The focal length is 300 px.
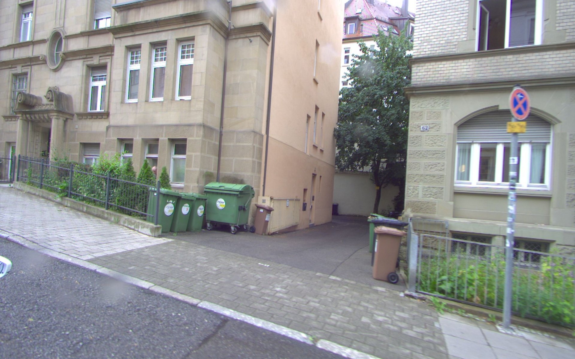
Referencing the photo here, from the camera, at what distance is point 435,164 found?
25.3 feet

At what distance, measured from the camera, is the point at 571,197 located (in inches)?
262

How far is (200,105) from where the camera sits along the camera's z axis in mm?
9209

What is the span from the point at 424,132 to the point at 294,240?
4.96 m

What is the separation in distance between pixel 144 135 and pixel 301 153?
6.76m

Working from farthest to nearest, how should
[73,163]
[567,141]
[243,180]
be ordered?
[73,163] → [243,180] → [567,141]

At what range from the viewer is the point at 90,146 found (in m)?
12.4

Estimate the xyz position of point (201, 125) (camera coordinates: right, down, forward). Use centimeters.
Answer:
(-269, -183, 911)

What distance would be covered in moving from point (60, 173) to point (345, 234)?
11.4 m

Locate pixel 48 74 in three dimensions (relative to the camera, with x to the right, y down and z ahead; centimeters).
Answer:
(-1080, -490, 1330)

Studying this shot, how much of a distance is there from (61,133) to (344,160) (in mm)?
20050

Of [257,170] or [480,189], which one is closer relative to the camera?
[480,189]

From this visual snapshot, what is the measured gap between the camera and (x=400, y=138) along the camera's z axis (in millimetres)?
18675

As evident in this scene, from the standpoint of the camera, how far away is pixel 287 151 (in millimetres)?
12368

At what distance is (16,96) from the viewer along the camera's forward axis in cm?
1274

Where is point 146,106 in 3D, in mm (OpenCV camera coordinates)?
(-4785, -2640, 9948)

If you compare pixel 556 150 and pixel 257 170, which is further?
pixel 257 170

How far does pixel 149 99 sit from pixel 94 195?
11.7ft

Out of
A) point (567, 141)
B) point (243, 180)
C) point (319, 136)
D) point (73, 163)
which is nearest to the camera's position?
point (567, 141)

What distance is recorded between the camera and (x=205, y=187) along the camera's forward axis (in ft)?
29.3

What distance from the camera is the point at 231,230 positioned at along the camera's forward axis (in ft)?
30.4

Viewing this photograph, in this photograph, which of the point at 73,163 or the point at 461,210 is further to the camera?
the point at 73,163

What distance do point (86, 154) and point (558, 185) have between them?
51.9 ft
